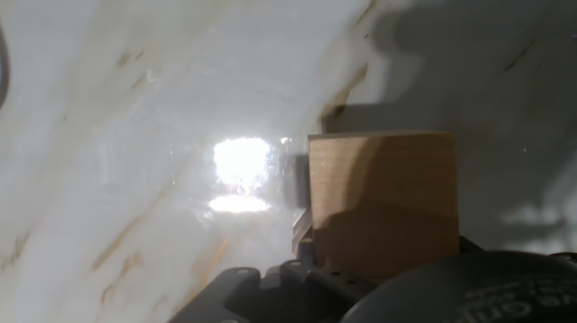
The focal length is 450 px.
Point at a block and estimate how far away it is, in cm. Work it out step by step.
Position in the image: (381, 203)
Edges: (311, 208), (456, 203)
Apparent span = sqrt((456 - 311)^2 + (208 - 203)^2) = 145 px
Actual span ≈ 6.0 cm
Depth = focal length * actual span / apparent span = 450 * 6.0 / 145 = 18.6 cm
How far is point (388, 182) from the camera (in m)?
0.19
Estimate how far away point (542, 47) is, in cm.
30.1
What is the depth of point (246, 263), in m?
0.31
